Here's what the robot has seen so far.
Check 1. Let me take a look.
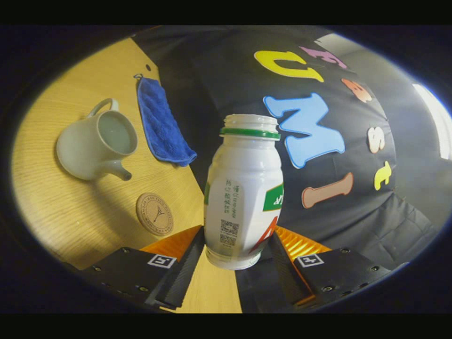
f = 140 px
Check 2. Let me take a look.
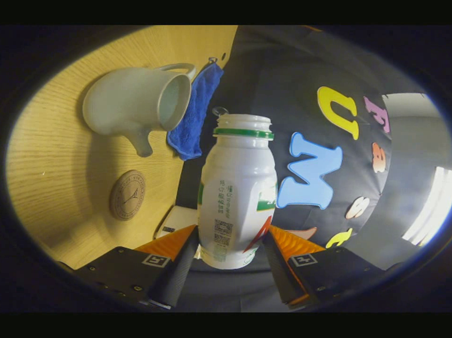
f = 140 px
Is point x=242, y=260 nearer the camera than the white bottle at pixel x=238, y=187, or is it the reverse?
the white bottle at pixel x=238, y=187
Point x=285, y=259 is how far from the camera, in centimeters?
7.0cm
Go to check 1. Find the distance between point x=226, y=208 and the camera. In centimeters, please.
9.3cm
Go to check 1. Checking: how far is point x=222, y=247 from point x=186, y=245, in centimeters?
3.1cm
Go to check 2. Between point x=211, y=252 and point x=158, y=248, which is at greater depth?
point x=211, y=252
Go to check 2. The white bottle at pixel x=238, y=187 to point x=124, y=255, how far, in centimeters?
9.3cm
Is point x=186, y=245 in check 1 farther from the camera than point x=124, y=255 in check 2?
yes
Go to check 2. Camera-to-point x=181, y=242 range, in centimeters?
9.9cm
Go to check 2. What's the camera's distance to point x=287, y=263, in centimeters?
6.5cm
